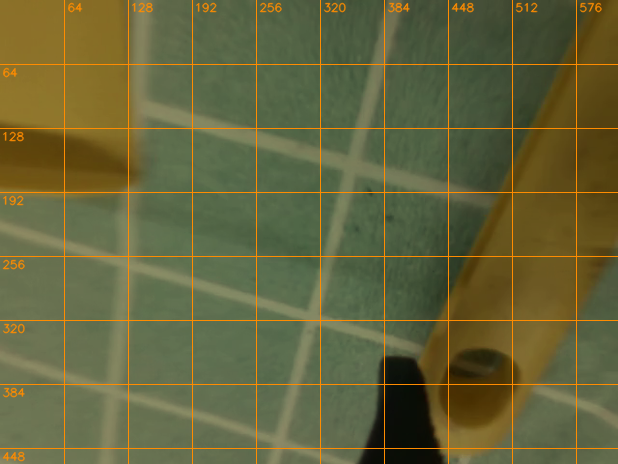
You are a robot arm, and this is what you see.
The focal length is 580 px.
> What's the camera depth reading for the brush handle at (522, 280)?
The distance from the camera to the brush handle at (522, 280) is 123 millimetres.
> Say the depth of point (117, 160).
Looking through the camera, point (117, 160) is about 137 millimetres away.
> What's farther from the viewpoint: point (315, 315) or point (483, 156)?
Checking point (315, 315) against point (483, 156), the farther from the camera turns out to be point (315, 315).
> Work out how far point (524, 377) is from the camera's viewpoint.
Point (524, 377) appears at a camera distance of 132 millimetres.
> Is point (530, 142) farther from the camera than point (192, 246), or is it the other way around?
Comparing point (530, 142) with point (192, 246), the object at greater depth is point (192, 246).
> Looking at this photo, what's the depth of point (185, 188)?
The depth at point (185, 188) is 138 millimetres.
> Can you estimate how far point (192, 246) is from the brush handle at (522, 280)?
The actual distance between the brush handle at (522, 280) and point (192, 246) is close to 77 millimetres.
